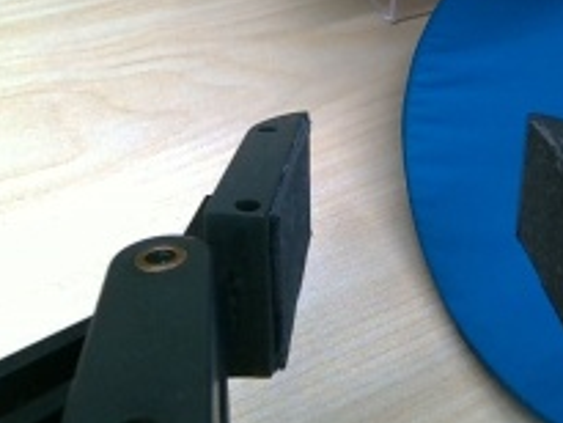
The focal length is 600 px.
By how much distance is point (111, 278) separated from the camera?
75 mm

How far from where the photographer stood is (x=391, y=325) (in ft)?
0.50

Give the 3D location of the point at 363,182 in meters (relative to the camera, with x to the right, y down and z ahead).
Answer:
(0.025, -0.009, 0.174)

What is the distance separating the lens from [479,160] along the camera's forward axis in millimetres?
167

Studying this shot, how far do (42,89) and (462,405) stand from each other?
15.1cm

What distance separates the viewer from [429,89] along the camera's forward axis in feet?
0.58

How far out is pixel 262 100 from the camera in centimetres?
18.9

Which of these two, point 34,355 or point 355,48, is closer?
point 34,355

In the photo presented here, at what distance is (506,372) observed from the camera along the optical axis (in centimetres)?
14.1

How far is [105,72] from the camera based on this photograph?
0.641 ft

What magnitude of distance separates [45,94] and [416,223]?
0.12 metres

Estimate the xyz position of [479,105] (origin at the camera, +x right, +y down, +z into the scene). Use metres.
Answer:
(0.061, -0.032, 0.174)

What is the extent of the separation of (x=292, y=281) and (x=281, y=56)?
12.2 centimetres

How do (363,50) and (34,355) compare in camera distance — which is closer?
(34,355)

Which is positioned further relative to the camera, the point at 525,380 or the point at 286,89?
the point at 286,89

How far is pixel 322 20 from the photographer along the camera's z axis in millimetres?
206

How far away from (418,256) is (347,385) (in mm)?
40

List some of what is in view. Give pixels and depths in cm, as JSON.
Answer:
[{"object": "blue brim", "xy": [498, 83], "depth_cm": 17.7}]
